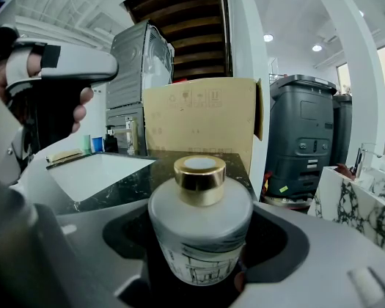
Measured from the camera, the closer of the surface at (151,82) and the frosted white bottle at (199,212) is the frosted white bottle at (199,212).
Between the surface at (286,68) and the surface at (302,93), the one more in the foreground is the surface at (302,93).
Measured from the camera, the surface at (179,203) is 3.0 inches away.
